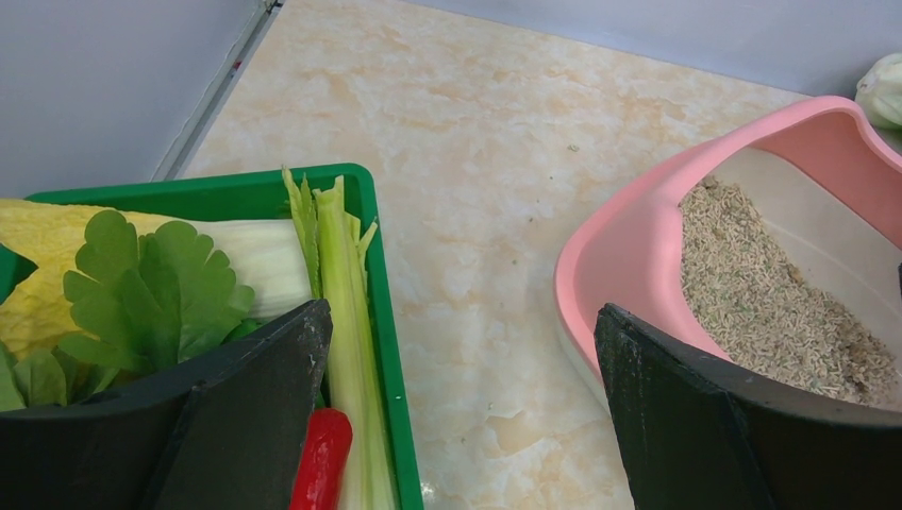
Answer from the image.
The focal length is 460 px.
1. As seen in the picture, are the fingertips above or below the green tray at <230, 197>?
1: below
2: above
1
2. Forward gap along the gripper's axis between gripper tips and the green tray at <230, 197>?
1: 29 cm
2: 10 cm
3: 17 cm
3
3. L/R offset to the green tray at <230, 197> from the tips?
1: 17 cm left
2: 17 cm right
1
